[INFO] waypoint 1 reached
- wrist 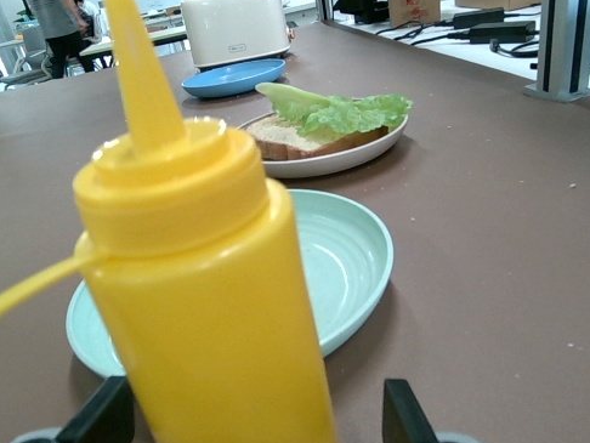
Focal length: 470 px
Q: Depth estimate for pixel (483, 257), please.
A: 29.3 cm
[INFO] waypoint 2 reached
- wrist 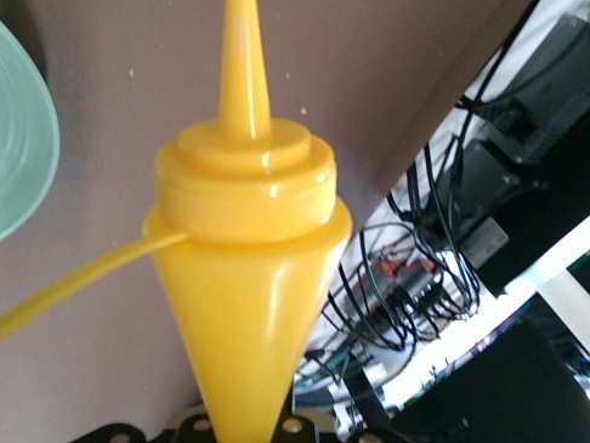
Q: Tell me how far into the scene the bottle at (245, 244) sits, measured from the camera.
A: 9.7 cm
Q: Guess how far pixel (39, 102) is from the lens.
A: 23.3 cm
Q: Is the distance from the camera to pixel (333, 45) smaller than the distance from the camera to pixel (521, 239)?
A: Yes
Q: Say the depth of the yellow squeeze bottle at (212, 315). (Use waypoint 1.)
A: 8.6 cm
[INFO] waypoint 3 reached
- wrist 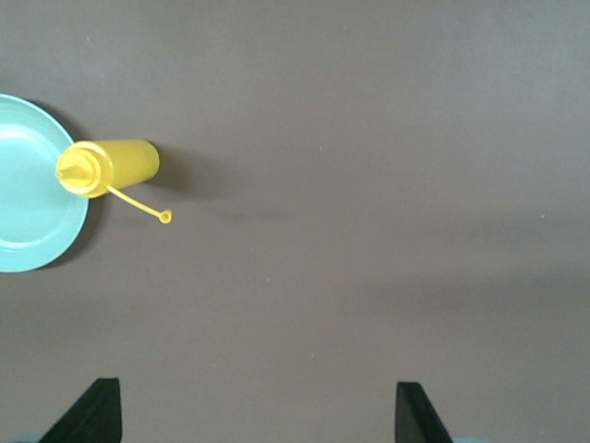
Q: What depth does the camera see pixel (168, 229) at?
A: 54.4 cm
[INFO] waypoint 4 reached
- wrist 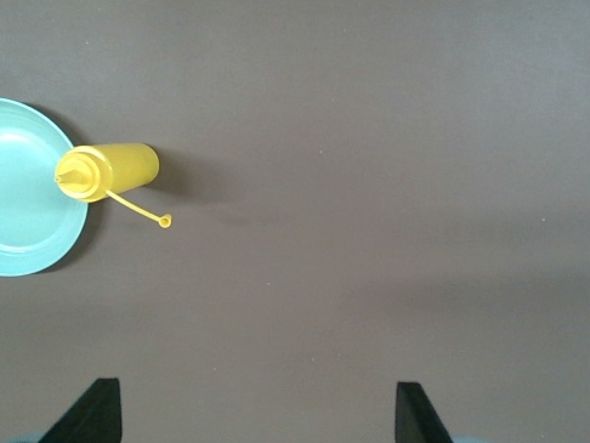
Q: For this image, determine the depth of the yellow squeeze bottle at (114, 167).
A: 40.6 cm
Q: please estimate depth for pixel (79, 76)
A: 51.1 cm
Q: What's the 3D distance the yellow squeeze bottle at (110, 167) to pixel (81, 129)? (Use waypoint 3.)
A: 16.2 cm
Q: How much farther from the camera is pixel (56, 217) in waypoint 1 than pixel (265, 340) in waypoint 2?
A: 37.2 cm
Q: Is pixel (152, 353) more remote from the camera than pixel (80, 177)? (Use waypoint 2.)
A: Yes
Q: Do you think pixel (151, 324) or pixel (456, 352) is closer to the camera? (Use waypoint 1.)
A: Pixel (151, 324)
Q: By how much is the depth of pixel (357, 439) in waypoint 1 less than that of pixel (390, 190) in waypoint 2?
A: 28.1 cm
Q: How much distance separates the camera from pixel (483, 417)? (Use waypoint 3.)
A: 58.8 cm
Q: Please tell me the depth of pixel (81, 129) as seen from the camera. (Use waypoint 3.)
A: 52.4 cm
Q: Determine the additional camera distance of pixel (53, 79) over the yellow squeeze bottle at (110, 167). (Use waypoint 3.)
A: 11.7 cm
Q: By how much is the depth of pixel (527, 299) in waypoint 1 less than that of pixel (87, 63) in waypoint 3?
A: 25.7 cm
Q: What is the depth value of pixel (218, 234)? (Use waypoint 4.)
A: 54.2 cm
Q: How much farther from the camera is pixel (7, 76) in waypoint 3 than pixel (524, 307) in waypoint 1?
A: 26.6 cm
